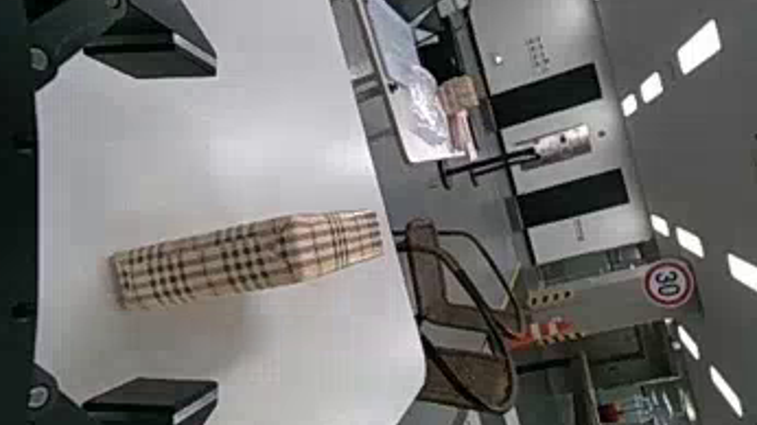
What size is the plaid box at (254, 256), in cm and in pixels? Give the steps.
Physical size ≈ 13.9 cm
Endpoints: (118, 282), (378, 233)
Apparent size = √((378 - 118)² + (282 - 233)²) = 265 px
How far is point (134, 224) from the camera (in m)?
0.273
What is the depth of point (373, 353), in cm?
50.3
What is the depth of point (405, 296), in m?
0.613
